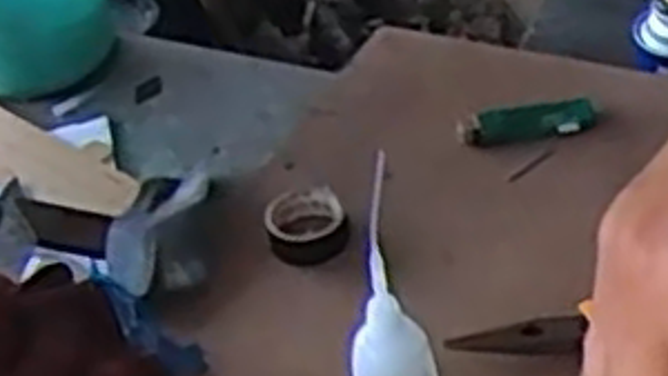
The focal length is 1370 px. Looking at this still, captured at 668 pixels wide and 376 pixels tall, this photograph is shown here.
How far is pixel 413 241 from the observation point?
752mm

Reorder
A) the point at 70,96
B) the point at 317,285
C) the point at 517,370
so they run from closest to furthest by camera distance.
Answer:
the point at 517,370 < the point at 317,285 < the point at 70,96

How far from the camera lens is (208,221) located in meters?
0.770

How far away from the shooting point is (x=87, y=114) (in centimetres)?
91.0

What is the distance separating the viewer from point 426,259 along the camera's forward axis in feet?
2.443

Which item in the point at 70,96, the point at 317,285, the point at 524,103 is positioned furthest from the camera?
the point at 70,96

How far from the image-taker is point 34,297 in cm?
71.7

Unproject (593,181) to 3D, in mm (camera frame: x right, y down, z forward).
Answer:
(148, -4, 776)

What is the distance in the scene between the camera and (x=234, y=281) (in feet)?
2.446

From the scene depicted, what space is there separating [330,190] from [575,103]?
15.8 cm

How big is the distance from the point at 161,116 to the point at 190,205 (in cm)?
14.7

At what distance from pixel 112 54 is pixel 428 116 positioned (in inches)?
10.04

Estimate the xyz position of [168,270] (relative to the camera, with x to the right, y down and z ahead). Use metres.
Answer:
(-0.088, 0.043, 0.744)

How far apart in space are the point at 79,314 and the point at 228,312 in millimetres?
76

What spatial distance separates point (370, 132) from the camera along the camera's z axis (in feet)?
2.686

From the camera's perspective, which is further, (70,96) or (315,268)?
(70,96)

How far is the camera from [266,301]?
2.414 feet

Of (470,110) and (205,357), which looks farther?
(470,110)

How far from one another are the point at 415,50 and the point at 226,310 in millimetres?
233

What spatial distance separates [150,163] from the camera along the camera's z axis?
0.885m

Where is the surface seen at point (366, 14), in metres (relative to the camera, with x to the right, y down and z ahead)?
(0.049, -0.267, 2.096)

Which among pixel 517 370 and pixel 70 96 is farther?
pixel 70 96

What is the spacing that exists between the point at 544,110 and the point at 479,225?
0.095m
